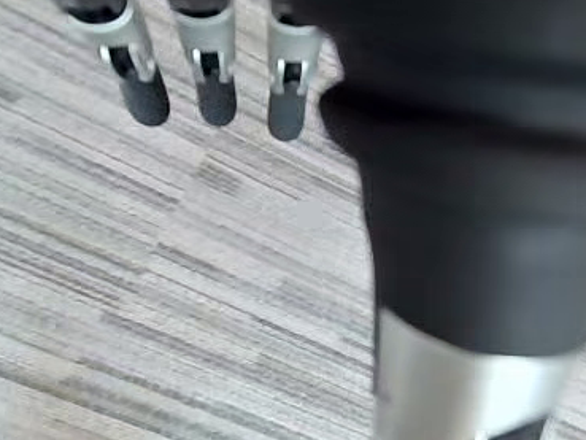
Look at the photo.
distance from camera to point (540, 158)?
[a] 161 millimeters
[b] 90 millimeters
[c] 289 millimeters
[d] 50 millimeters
[b] 90 millimeters
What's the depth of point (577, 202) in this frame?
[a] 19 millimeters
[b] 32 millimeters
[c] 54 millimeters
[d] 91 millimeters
[d] 91 millimeters
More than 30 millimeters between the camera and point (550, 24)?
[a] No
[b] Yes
[b] Yes
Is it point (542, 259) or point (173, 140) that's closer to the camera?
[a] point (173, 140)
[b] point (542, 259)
[b] point (542, 259)
